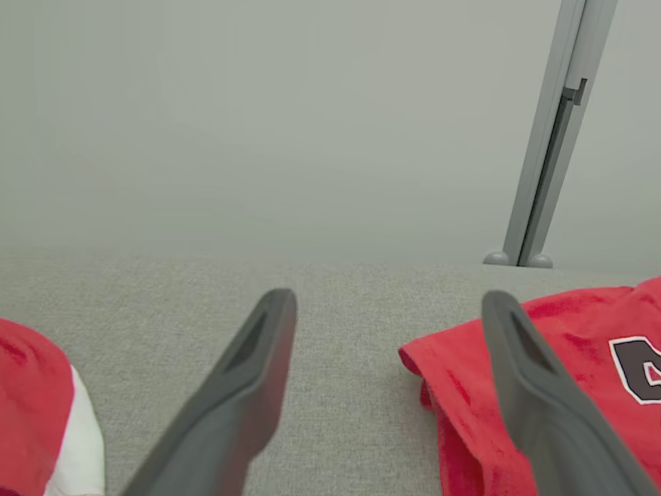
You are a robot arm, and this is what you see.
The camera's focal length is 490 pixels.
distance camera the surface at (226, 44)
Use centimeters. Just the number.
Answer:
63.8
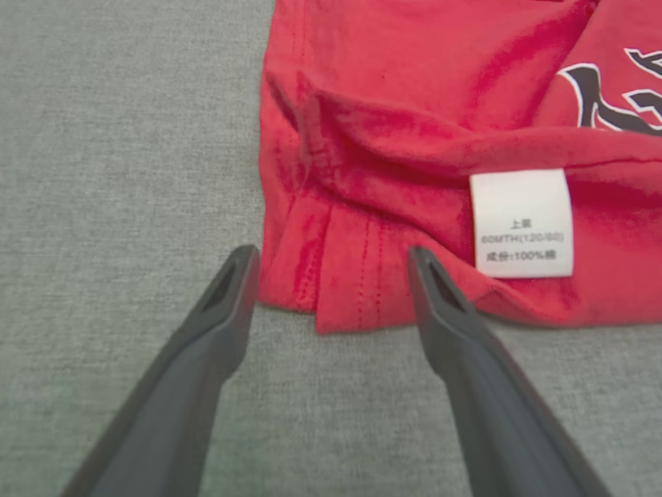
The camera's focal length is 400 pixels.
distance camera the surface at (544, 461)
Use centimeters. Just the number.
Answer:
5.6
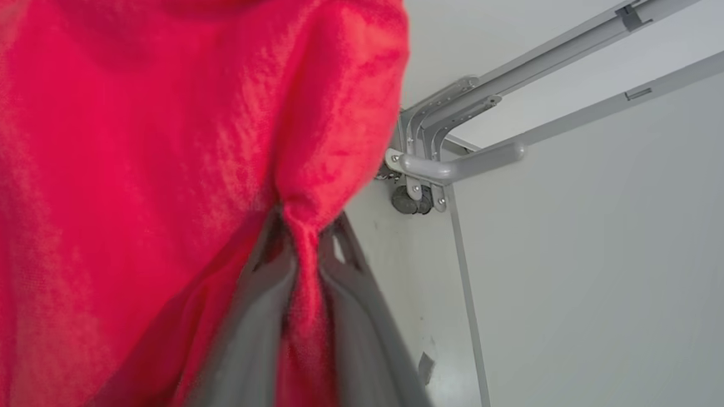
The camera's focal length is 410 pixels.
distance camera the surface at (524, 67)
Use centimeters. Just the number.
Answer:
77.2
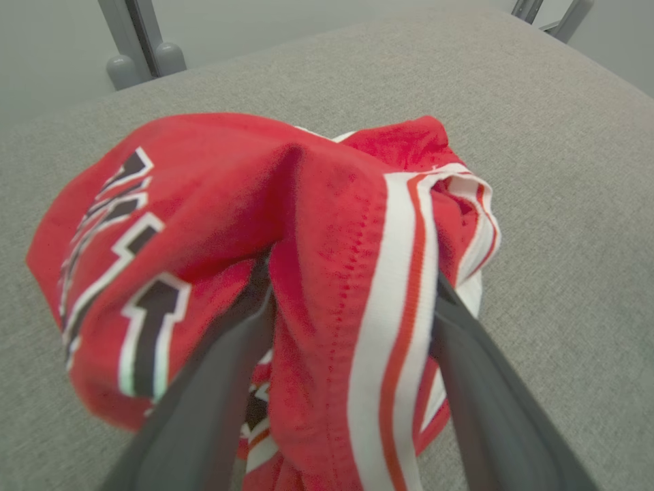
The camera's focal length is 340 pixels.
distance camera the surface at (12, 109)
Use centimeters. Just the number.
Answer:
45.4
